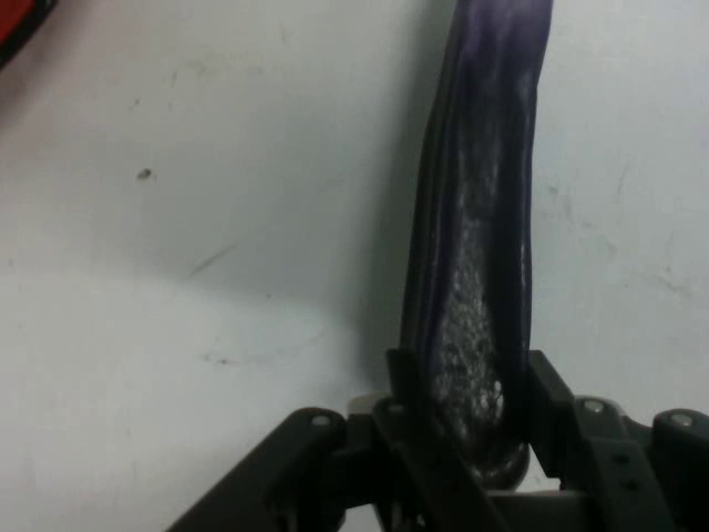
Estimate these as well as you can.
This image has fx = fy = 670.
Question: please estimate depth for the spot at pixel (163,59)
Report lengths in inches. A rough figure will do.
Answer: 10 inches

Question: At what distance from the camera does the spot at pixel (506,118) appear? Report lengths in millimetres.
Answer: 185 millimetres

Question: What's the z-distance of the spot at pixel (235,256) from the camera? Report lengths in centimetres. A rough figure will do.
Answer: 24 centimetres

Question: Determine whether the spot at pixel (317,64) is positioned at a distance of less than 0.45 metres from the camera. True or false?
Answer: True

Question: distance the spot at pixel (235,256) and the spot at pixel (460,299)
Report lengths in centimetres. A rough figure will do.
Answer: 10 centimetres

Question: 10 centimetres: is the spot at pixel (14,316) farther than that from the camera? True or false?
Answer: True

